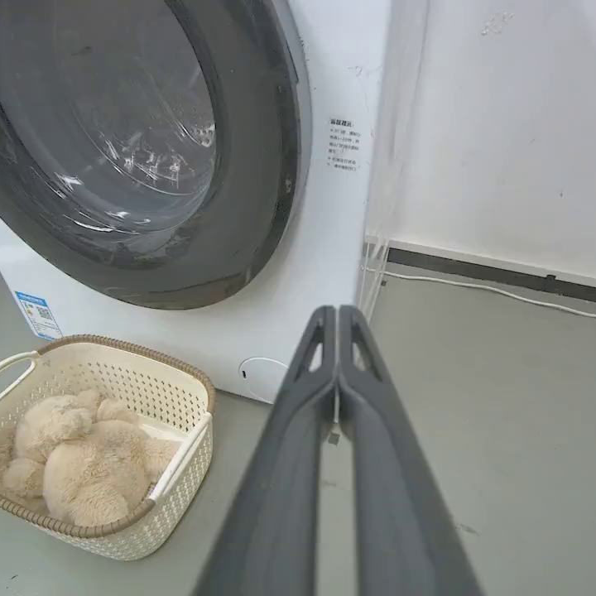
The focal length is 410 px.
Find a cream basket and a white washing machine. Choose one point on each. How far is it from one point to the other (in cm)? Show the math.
Cream basket: pixel (165, 390), depth ≈ 60.7 cm
White washing machine: pixel (173, 131), depth ≈ 47.9 cm
Offset in the image plane ≈ 34.3 cm
Depth offset = 60.7 − 47.9 = 12.8 cm
Straight-line distance = √(offset in the image plane² + depth offset²) = √(34.3² + 12.8²) = 36.6 cm
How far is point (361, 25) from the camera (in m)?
0.323
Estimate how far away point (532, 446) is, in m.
0.667
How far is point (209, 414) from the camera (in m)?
0.504
